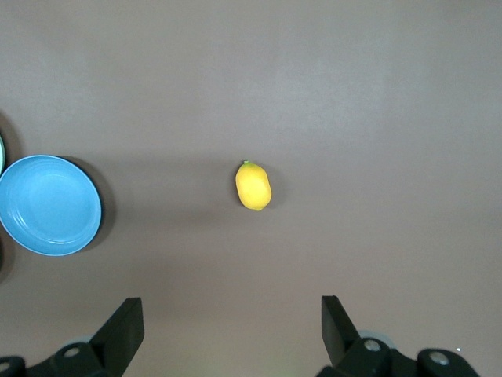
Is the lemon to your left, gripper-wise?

No.

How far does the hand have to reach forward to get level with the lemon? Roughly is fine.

Approx. 37 cm.

